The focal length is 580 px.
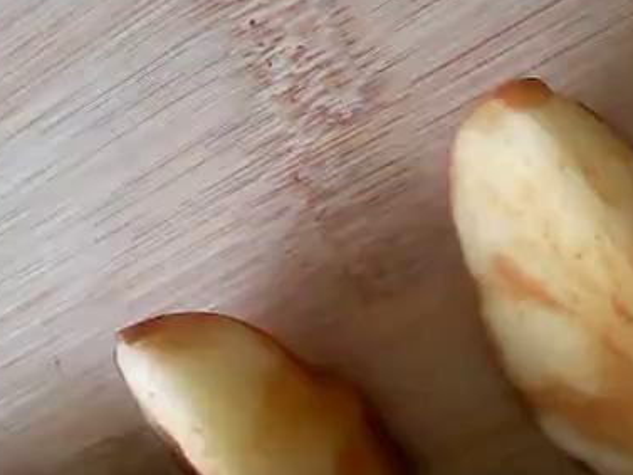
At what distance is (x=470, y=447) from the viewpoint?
0.111 m

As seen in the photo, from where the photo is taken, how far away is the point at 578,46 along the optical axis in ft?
0.312

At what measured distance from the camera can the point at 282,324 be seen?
0.369 feet

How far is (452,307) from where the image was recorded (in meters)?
0.107

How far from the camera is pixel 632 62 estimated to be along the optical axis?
0.309ft

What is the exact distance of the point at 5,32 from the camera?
0.366 feet

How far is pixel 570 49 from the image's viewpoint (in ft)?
0.313

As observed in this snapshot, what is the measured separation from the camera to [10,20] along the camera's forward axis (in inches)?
4.37
